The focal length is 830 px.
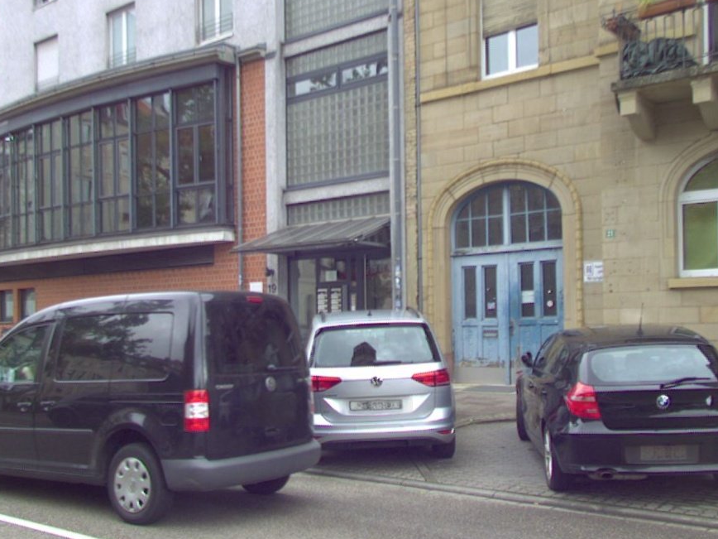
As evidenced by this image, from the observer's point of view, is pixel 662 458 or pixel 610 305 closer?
pixel 662 458

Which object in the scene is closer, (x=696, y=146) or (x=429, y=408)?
(x=429, y=408)

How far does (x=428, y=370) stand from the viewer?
8.57 m

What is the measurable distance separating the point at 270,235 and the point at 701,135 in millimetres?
9180

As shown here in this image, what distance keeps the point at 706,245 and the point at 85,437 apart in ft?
34.0

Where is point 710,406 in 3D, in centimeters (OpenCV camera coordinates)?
(289, 110, 698)

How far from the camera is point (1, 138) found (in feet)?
77.6

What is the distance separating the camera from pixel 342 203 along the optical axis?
17.8 metres

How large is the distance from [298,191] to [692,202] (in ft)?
27.5

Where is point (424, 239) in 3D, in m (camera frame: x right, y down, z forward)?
(1.25, -0.55, 16.08)

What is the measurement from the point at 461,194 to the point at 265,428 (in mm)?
10440

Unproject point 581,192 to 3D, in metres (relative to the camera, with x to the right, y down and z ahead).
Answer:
(3.72, -1.24, 14.28)

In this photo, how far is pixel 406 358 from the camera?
8.82m

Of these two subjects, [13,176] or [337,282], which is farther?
[13,176]

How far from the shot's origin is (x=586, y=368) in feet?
23.3

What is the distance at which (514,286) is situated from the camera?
15260 mm

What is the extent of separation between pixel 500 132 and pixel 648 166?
9.52 ft

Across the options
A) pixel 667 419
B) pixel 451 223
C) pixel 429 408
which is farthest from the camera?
pixel 451 223

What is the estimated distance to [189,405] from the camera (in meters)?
5.99

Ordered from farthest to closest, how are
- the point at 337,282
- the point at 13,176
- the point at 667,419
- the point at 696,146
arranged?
the point at 13,176
the point at 337,282
the point at 696,146
the point at 667,419

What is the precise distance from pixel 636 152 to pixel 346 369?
8.51m

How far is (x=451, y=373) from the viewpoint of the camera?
8.74 m

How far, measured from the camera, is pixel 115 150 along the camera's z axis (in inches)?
809
